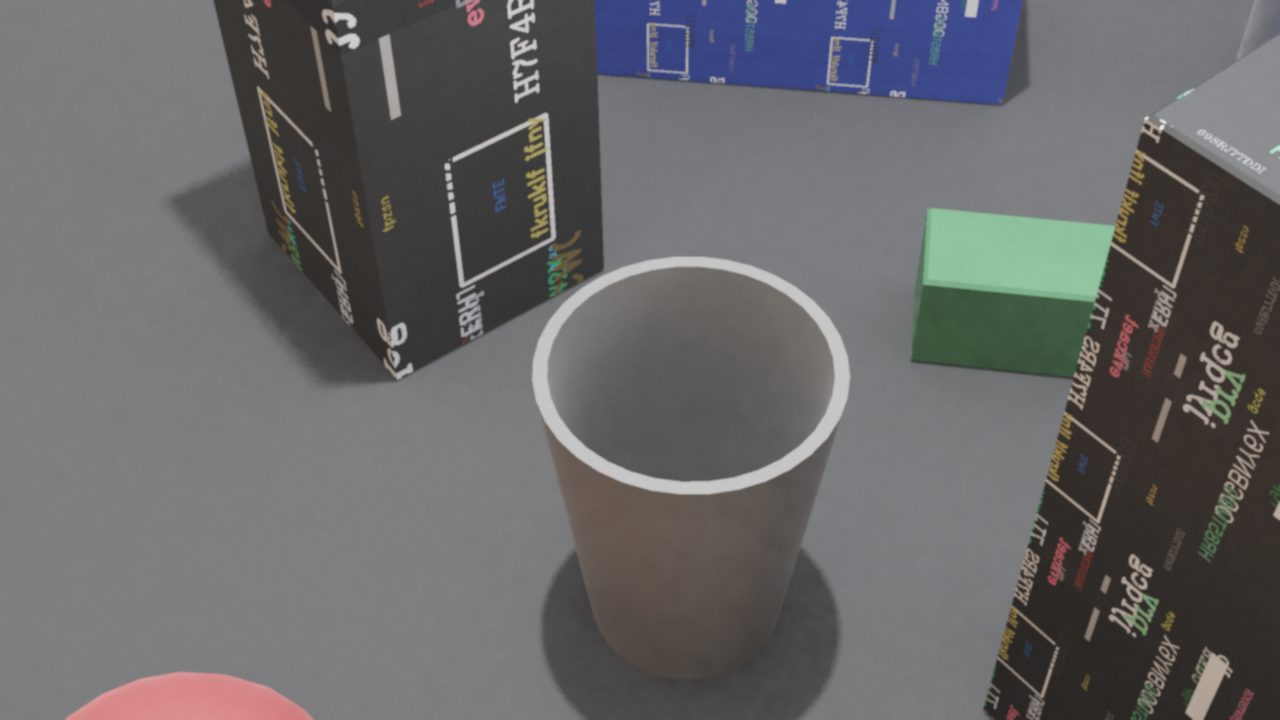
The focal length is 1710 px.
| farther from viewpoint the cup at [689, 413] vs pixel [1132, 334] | the cup at [689, 413] |
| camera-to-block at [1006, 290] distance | 441 millimetres |
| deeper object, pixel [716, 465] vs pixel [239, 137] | pixel [239, 137] |
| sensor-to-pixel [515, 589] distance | 418 millimetres |
